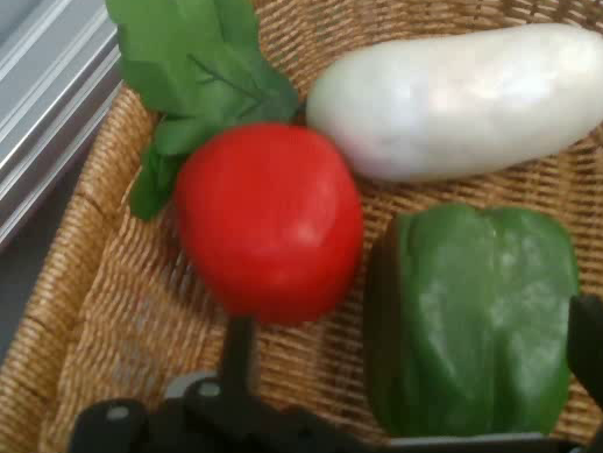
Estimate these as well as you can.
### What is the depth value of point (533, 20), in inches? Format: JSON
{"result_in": 12.3}

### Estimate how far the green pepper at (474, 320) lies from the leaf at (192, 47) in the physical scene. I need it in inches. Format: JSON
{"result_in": 5.2}

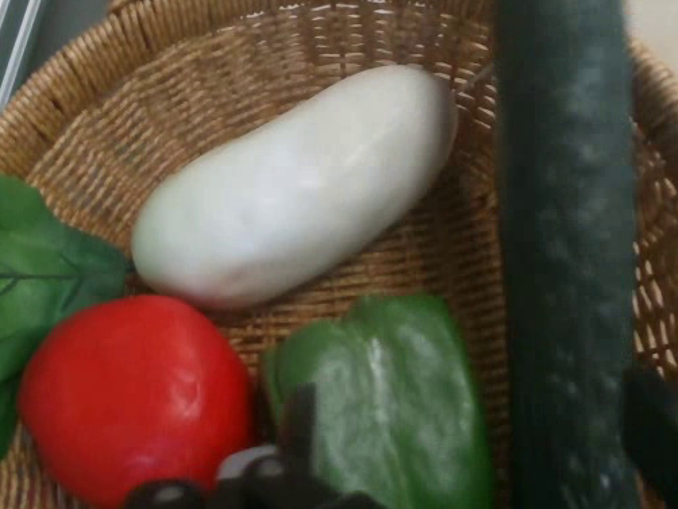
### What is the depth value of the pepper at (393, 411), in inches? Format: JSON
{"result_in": 9.1}

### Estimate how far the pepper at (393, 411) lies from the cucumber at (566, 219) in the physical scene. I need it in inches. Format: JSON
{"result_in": 2.8}

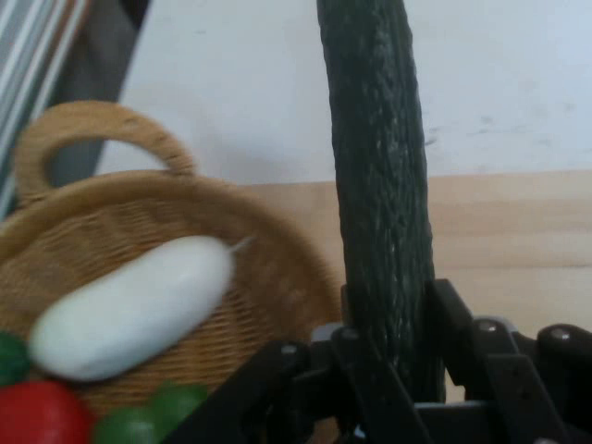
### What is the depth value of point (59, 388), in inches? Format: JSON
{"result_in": 12.4}

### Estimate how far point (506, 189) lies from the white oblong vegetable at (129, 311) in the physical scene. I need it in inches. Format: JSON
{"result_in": 10.1}

